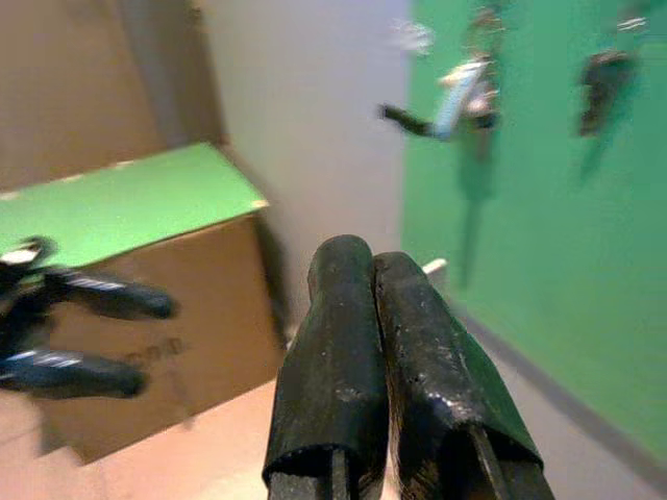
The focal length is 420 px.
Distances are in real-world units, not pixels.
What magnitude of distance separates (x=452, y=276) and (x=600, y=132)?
7.79 inches

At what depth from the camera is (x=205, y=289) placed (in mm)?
846

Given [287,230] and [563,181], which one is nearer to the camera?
[563,181]

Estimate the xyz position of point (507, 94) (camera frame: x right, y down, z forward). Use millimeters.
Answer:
(121, -106, 294)

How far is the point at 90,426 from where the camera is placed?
0.887 m

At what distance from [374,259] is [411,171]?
1.119 feet

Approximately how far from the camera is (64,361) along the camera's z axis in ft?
0.656

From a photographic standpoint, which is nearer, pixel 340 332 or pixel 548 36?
pixel 340 332

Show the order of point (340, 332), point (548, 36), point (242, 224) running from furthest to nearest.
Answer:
point (242, 224) > point (548, 36) > point (340, 332)

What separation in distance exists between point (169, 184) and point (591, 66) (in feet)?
2.899

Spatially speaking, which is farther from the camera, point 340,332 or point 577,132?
point 577,132

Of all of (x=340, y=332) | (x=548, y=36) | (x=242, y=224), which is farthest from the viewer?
(x=242, y=224)

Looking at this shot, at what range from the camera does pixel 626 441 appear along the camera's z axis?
11.97 inches

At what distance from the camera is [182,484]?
885 mm

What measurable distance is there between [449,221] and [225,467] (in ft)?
2.602

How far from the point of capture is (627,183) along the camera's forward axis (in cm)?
24.3

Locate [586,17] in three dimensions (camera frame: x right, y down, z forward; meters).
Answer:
(0.141, -0.128, 0.235)

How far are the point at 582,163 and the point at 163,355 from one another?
0.844 m

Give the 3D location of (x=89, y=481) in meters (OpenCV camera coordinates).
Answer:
(-0.529, 0.512, 0.909)

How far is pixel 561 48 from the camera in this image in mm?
252

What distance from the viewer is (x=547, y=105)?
0.270 metres

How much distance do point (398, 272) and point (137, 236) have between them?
0.788 meters

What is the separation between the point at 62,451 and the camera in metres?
0.968
